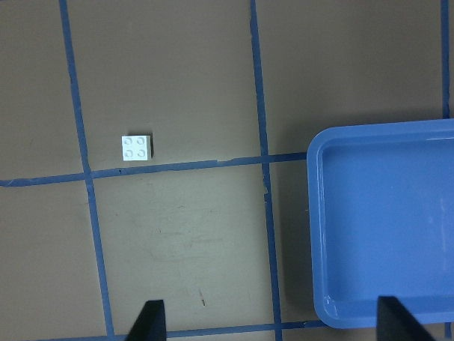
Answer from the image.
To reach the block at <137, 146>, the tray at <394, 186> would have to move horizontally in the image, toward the left.
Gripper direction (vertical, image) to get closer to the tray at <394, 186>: up.
